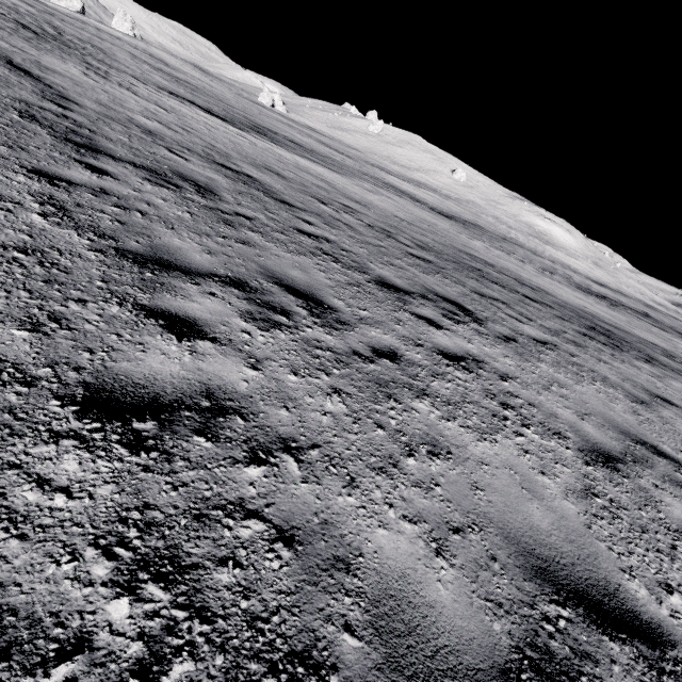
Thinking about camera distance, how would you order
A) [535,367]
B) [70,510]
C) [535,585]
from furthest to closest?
[535,367] → [535,585] → [70,510]

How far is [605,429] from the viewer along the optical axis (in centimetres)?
509

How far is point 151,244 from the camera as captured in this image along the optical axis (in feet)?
13.1

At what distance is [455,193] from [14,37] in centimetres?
6782

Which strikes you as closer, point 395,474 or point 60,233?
point 395,474

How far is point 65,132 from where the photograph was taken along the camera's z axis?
6.09m

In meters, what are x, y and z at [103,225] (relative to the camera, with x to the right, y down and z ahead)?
(-2.70, -1.32, 3.88)

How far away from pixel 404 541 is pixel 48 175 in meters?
5.78

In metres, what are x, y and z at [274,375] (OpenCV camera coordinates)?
(-0.58, 0.30, 2.96)

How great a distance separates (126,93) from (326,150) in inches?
1147

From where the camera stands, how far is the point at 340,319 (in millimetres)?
4480

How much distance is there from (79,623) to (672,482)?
637 centimetres

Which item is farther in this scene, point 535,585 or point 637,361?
point 637,361

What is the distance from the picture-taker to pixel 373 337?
4438 mm

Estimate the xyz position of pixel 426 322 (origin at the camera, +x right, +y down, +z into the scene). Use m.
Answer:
(1.45, -0.32, 5.76)

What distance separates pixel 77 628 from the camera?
4.13 feet

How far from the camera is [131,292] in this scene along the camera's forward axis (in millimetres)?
3072

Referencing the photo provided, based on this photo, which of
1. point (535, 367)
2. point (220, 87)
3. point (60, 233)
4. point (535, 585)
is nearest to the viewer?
point (535, 585)

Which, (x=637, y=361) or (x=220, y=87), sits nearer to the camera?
(x=637, y=361)

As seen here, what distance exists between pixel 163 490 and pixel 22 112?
794 cm

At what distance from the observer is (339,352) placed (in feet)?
12.4

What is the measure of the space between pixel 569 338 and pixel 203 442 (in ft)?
33.7

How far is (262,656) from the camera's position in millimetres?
1412
